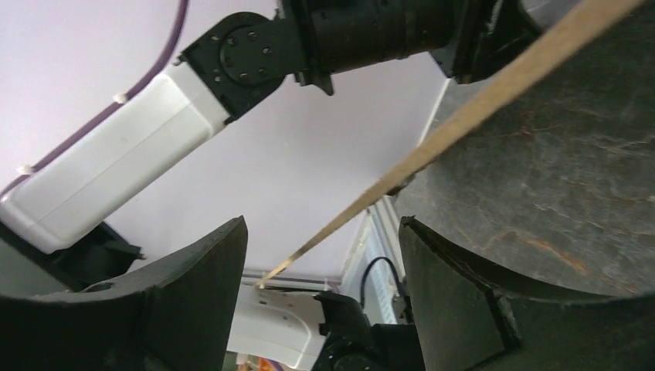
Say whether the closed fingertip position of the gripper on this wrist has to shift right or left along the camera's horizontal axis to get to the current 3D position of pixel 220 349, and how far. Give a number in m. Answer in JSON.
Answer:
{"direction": "left", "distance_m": 0.034}

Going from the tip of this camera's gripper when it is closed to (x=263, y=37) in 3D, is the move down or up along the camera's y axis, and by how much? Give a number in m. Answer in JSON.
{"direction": "up", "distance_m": 0.119}

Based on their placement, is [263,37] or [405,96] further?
[405,96]

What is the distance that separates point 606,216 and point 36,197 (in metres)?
0.405

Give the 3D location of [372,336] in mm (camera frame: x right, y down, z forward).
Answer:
(50, 160, 355)

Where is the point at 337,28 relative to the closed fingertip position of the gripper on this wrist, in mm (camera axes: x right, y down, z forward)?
(10, -128, 85)

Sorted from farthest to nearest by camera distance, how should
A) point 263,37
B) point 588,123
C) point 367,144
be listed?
point 367,144
point 588,123
point 263,37

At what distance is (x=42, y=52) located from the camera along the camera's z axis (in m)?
0.451

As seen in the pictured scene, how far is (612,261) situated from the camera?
21.8 cm

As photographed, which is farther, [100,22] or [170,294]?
[100,22]

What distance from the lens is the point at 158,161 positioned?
25.1cm

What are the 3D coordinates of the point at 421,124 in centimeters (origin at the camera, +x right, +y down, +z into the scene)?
(16.2, -10.5, 56.4)

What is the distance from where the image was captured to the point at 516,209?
303 mm

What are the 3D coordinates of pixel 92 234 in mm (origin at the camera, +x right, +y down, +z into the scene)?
(-218, 45, 309)

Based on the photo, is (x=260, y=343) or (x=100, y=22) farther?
(x=100, y=22)

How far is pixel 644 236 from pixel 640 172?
1.57 inches

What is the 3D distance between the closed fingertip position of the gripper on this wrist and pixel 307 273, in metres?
0.646

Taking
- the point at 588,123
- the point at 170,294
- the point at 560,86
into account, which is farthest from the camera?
the point at 560,86

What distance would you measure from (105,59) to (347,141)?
38.1 cm

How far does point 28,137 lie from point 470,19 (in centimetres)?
63.2

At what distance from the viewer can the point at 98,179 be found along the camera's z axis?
0.247m

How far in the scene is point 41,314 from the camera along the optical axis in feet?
0.146

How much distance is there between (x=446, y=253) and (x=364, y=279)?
55.1 centimetres

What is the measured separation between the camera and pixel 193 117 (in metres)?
0.242

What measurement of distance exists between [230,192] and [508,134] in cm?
46.5

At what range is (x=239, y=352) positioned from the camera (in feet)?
1.083

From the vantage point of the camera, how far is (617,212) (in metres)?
0.219
